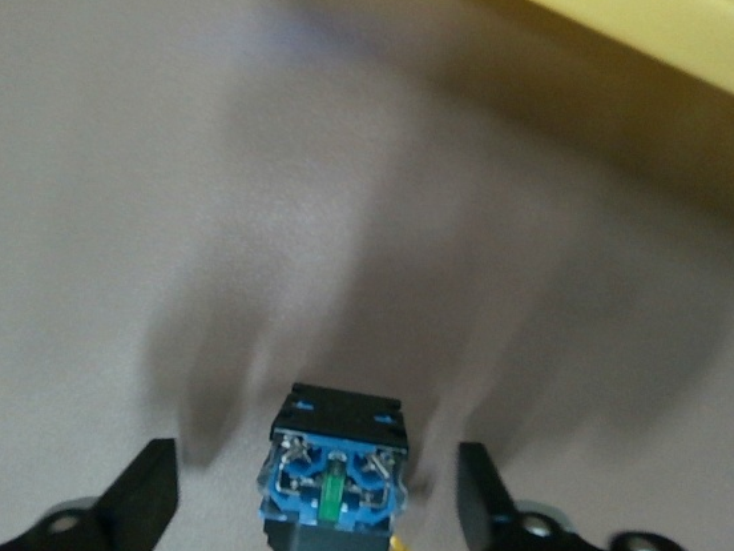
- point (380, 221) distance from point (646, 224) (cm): 7.1
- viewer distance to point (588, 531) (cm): 15.5
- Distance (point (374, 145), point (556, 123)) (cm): 4.8
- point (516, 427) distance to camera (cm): 15.1
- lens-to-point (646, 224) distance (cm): 13.7
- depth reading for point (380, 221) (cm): 14.1
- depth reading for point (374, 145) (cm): 13.7
